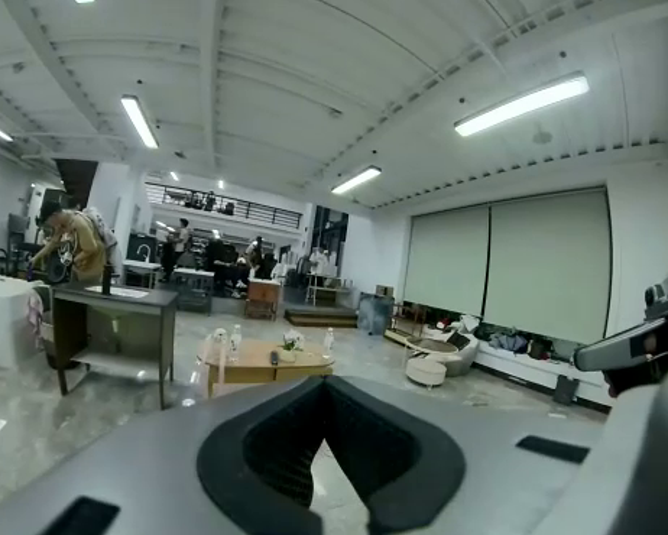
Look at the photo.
### Does the table at (266, 365) or the spot at pixel (210, 152) sit farther from the camera? Answer in a sentence.
Of the pair the table at (266, 365) and the spot at pixel (210, 152), the one farther out is the spot at pixel (210, 152).

### How far does the camera sit from the spot at pixel (437, 294)? Report lengths in m. Answer in a sentence.
The spot at pixel (437, 294) is at a depth of 3.91 m.

### Order the spot at pixel (346, 326) and the spot at pixel (456, 340) by distance to the camera: which is closest? Answer in a sentence.
Comparing how far the spot at pixel (346, 326) and the spot at pixel (456, 340) are from the camera, the nearer is the spot at pixel (456, 340).

### Give me the range from the camera to the spot at pixel (180, 130). Report lengths in m. Tell me briefly.
The spot at pixel (180, 130) sits 2.52 m from the camera.

### What distance separates the spot at pixel (440, 90) from the camera? Report lengths in m. Answer in a sentence.
The picture puts the spot at pixel (440, 90) at a depth of 1.55 m.

### Camera-to-spot at pixel (447, 314) range? Report lengths in m. Answer in a sentence.
The distance from the camera to the spot at pixel (447, 314) is 3.70 m.

### Please estimate how far the spot at pixel (440, 90) lies from the table at (266, 365). Report lengths in m. Answer in a sentence.
The spot at pixel (440, 90) and the table at (266, 365) sit about 2.61 m from each other.

### Work out how far the spot at pixel (180, 130) is from the spot at pixel (437, 294). Report lengths in m. Answer in a sentence.
The spot at pixel (437, 294) lies at a distance from the spot at pixel (180, 130) of about 5.14 m.

